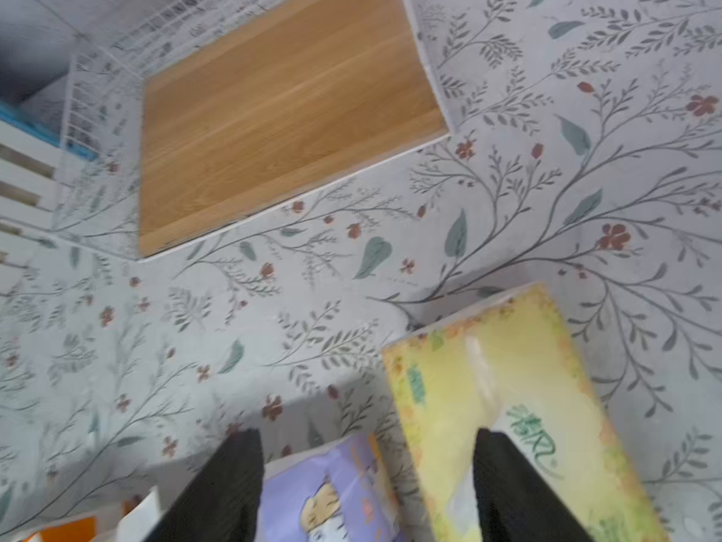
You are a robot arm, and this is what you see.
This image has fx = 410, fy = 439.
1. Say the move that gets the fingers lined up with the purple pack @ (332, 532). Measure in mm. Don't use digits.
eighteen millimetres to the left; one hundred twenty-eight millimetres down
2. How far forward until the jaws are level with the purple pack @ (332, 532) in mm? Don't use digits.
fifty-four millimetres
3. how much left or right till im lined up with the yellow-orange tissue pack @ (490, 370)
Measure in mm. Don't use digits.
fifty-eight millimetres to the right
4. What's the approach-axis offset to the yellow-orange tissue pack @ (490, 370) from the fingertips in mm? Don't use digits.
eighty-three millimetres
